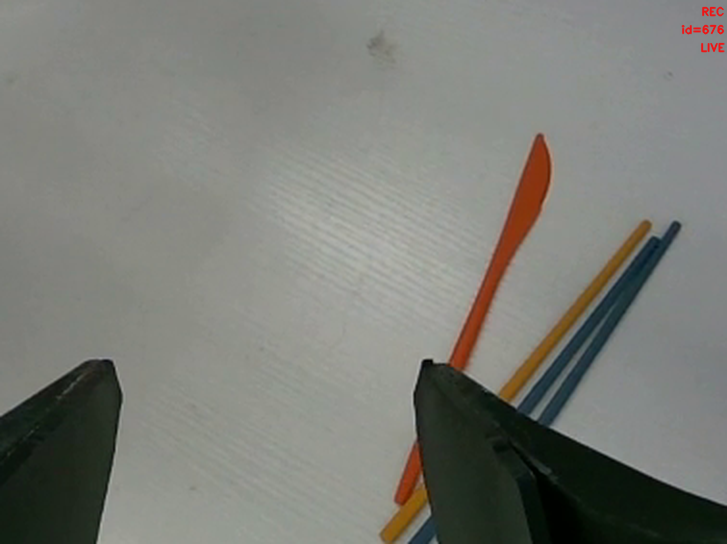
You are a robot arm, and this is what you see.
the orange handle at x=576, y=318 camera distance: 0.356m
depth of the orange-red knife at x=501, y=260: 0.366m
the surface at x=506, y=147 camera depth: 0.382m
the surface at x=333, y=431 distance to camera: 0.355m
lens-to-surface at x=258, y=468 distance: 0.354m
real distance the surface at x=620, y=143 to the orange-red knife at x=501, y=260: 0.080m
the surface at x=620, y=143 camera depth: 0.376m
